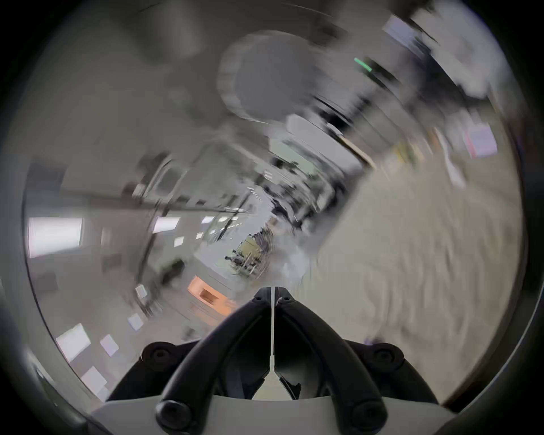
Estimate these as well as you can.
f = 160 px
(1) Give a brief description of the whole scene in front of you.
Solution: The view is a tilted, blurry wide-angle look at an indoor room, with a pale surface on the right and black gripper fingers at the bottom. Cluttered equipment sits in the background, along with an orange object. Bright white patches show on the left.
(2) How far is the spot at pixel column 403, row 229 from me, looking through this camera? Reply in plain English.
Solution: It's roughly 496 mm from the lens.
(3) The spot at pixel column 321, row 81 — depth? Reply in plain English.
Solution: About 1009 mm from the camera.
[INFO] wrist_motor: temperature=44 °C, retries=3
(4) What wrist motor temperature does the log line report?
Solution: The log line reports a wrist motor temperature of 44 °C.
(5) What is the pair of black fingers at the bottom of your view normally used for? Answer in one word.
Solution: Gripping
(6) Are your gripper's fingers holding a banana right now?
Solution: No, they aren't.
(7) What's the distance from my viewpoint to the sheet at pixel column 412, row 251? Reply in plain English.
Solution: Depth: 401 mm.
